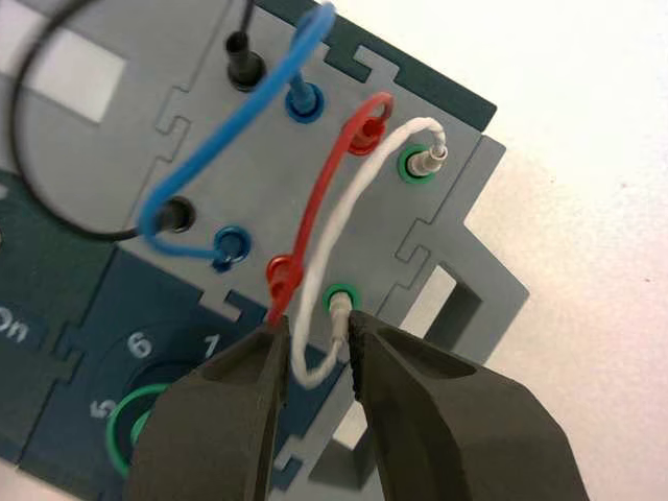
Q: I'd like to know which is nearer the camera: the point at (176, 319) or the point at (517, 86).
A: point at (176, 319)
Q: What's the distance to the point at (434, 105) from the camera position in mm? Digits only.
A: 159
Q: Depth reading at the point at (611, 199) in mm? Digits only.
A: 257
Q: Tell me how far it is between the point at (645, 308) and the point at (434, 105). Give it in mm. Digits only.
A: 200
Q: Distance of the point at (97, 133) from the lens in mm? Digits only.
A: 153
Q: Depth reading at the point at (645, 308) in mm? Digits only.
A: 270
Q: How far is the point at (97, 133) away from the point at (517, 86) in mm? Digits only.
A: 208
